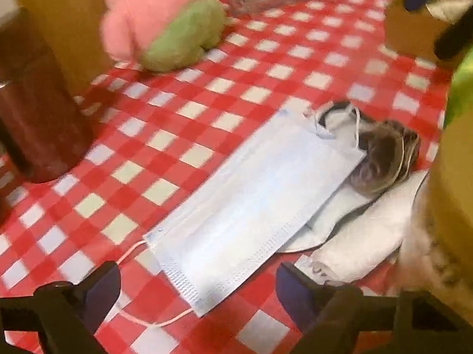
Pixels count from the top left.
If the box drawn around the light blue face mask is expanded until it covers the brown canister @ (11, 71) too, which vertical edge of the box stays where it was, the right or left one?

Right

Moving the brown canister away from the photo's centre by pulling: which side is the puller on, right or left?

Left

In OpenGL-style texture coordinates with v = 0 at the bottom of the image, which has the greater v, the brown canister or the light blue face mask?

The brown canister

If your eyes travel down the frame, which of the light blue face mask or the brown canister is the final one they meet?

The light blue face mask

